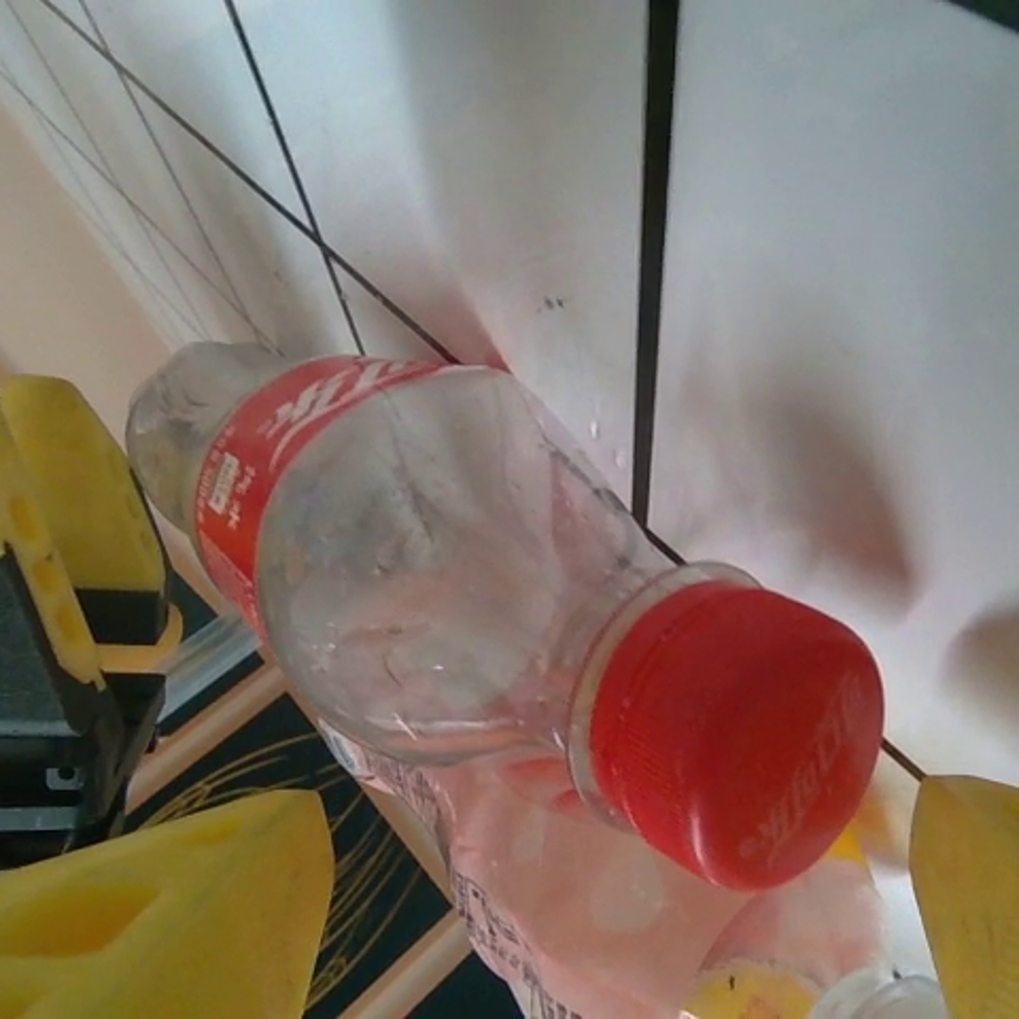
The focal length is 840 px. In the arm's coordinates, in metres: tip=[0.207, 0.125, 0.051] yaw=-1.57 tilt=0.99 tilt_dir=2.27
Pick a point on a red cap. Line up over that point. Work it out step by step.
Red cap: at (737, 705)
Where the gripper would land: (631, 814)
Error right in the image ~ 0.002 m
Error up in the image ~ 0.017 m
Image right, in the arm's axes = (cos(yaw), sin(yaw)) = (cos(-1.57), sin(-1.57)) = (0.001, -1.000)
Image up, in the arm's axes = (-sin(yaw), cos(yaw)) = (1.000, 0.001)
Move = error right * image right + error up * image up = 0.002 * (0.001, -1.000) + 0.017 * (1.000, 0.001) = (0.017, -0.002) m
Target = tip + move = (0.207, 0.125) + (0.017, -0.002) = (0.224, 0.123) m
Distance to move = sqrt(0.017**2 + (-0.002)**2) = 0.017 m
Lined up before the move (within 0.02 m)? 0.017 < 0.02, so yes
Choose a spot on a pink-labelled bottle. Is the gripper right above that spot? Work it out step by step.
Pink-labelled bottle: at (459, 595)
Where the gripper would land: (631, 814)
Error right in the image ~ -0.040 m
Error up in the image ~ -0.012 m, after correcting for the viewing angle (in raw pixels, the point is above the landing spot)
Image right, in the arm's axes = (cos(yaw), sin(yaw)) = (cos(-1.57), sin(-1.57)) = (0.001, -1.000)
Image up, in the arm's axes = (-sin(yaw), cos(yaw)) = (1.000, 0.001)
Move = error right * image right + error up * image up = -0.040 * (0.001, -1.000) + (-0.012) * (1.000, 0.001) = (-0.012, 0.040) m
Target = tip + move = (0.207, 0.125) + (-0.012, 0.040) = (0.195, 0.165) m
Distance to move = sqrt((-0.012)**2 + 0.040**2) = 0.042 m
Lined up (within 0.02 m)? 0.042 >= 0.02, so no
